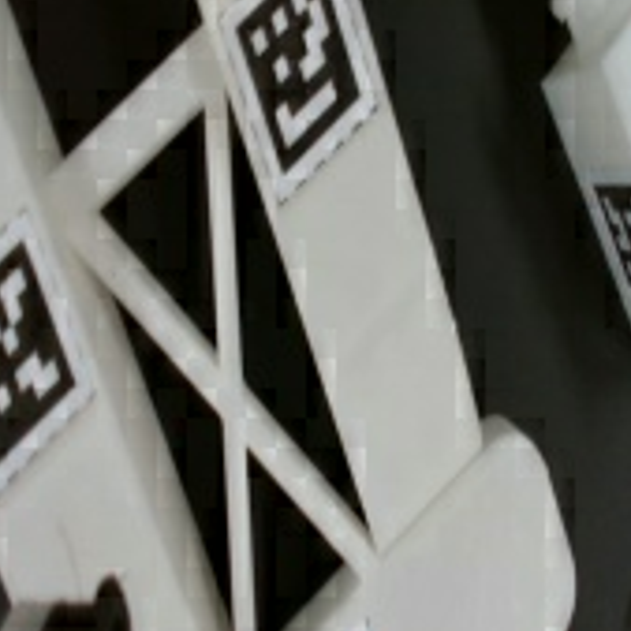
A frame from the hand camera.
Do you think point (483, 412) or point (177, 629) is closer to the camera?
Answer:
point (177, 629)
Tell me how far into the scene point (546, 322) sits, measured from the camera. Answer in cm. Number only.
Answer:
16.6
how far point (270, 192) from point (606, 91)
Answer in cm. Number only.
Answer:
8.0
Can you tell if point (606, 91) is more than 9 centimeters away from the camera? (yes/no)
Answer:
Yes
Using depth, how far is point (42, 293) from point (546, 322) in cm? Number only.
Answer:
12.9
